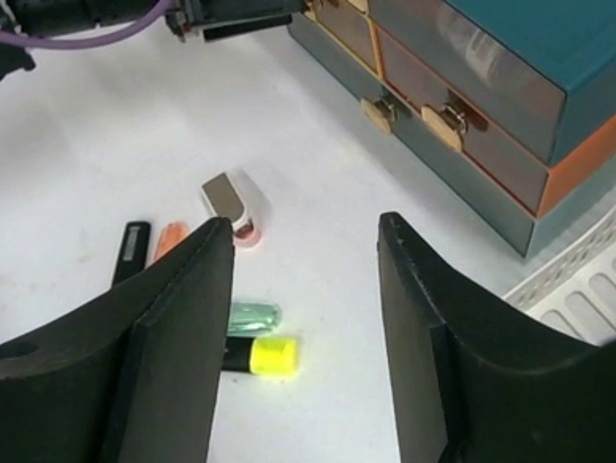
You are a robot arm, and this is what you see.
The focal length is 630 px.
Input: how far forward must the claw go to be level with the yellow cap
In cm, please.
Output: 10.1 centimeters
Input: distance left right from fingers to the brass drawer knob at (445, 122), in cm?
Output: right: 8.5 centimeters
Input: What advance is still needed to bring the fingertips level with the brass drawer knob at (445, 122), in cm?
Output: 19.9 centimeters
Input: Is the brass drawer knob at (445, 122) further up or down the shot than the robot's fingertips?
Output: up
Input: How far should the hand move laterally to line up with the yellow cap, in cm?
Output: left: 3.5 centimeters
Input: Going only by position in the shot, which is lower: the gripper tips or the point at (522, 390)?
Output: the point at (522, 390)
